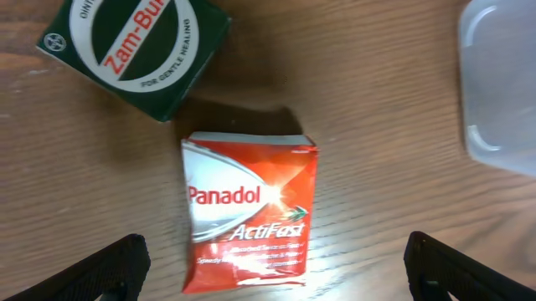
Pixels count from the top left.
Laterally, the green square Zam-Buk box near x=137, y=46 lies away from the gripper tips by 6.2 cm to the left.
Distance from the claw tips to the red Panadol ActiFast packet is estimated at 4.5 cm.
Along where the gripper points, the separation between its tips and the green square Zam-Buk box is 6.7 cm.
In the end effector frame, the vertical misalignment between the approach axis and the green square Zam-Buk box is 6.1 cm up.
